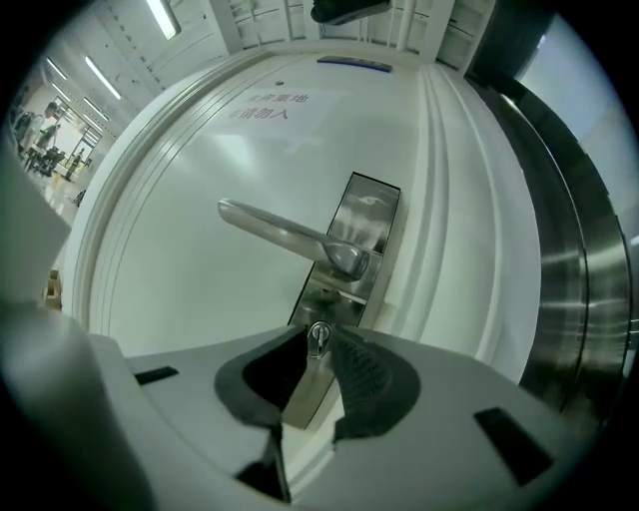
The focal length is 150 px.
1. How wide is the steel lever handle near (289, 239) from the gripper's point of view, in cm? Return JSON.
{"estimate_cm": 2}
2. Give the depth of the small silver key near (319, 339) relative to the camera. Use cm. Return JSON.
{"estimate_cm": 14}
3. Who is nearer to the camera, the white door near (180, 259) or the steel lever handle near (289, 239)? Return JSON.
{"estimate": "steel lever handle"}
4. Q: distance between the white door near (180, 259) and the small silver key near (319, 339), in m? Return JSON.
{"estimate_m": 0.23}
